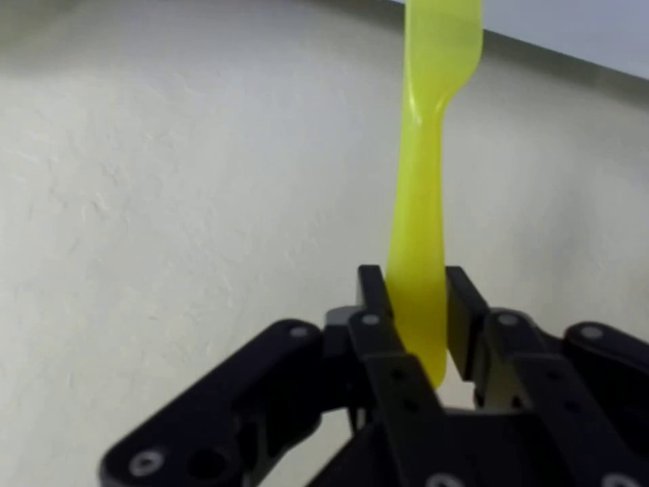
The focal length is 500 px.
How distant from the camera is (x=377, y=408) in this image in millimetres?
89

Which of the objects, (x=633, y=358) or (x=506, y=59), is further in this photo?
(x=506, y=59)

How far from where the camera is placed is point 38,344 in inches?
15.70

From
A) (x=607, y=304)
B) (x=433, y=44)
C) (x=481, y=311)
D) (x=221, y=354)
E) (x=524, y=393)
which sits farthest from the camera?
(x=607, y=304)

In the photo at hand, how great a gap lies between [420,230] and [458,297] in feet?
0.08

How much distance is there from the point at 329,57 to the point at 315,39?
0.94 inches

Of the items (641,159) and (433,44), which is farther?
(641,159)

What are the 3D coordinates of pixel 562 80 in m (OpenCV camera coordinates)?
(0.239, -0.165, 0.504)

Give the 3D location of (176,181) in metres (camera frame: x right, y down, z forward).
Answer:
(-0.133, -0.056, 0.446)

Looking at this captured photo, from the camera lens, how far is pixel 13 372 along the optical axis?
1.285ft

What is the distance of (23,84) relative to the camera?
0.46m

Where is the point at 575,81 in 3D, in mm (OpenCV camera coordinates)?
(253, -163, 505)

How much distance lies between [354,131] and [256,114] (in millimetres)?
95

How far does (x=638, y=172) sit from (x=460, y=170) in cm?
17.6

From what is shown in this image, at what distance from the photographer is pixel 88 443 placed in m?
0.38

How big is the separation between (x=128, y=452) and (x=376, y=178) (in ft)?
1.31

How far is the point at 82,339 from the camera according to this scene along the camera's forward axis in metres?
0.40

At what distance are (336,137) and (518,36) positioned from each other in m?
0.18

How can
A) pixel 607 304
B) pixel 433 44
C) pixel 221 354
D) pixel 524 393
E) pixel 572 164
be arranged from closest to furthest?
pixel 524 393
pixel 433 44
pixel 221 354
pixel 607 304
pixel 572 164

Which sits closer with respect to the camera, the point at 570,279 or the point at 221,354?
the point at 221,354

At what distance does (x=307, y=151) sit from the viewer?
1.528 feet

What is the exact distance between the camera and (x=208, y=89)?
0.47m

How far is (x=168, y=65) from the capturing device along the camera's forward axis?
47.6 cm
